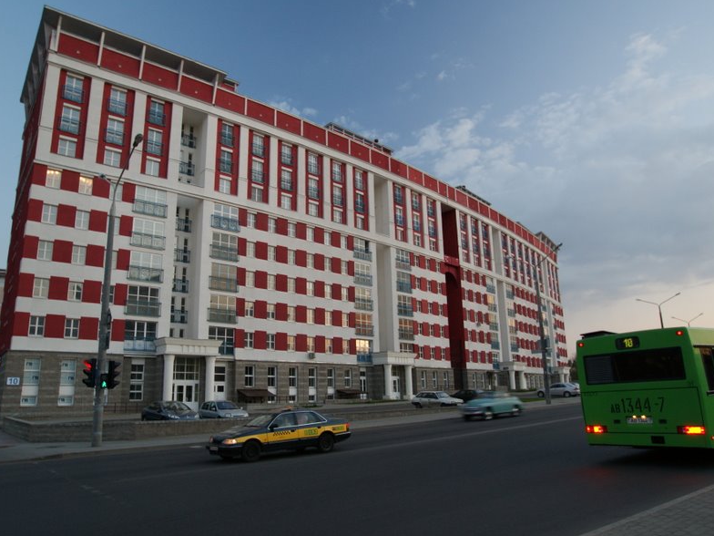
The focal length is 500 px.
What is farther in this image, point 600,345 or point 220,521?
point 600,345

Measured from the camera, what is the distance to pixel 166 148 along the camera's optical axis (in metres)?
45.2

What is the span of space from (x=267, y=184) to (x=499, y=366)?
150ft

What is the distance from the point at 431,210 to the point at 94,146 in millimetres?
43663

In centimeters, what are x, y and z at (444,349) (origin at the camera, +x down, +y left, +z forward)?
(1068, -1145, 6596)

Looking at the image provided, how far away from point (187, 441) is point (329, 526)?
16956 mm

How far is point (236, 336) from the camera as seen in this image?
4578cm

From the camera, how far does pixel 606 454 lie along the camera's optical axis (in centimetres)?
1294

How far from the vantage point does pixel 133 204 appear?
4198cm

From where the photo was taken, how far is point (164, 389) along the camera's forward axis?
3956 cm

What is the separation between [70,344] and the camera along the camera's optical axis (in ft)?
122

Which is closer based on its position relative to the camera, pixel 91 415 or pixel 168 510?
pixel 168 510

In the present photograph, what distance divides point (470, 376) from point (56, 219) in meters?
53.6

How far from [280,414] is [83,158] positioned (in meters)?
34.0

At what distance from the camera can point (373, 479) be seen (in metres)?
10.6

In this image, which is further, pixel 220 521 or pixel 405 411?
pixel 405 411

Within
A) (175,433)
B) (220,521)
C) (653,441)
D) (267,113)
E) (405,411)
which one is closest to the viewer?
(220,521)

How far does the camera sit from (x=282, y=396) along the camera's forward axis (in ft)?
155

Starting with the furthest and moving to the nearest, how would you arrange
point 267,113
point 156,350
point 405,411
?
point 267,113, point 156,350, point 405,411

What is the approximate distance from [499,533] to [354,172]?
56374 millimetres

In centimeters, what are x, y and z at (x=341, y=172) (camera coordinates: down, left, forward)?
(-1122, 183, 5947)

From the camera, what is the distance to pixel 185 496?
9.43 meters

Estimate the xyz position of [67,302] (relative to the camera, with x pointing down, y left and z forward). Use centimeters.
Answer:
(260, 2208, 3755)
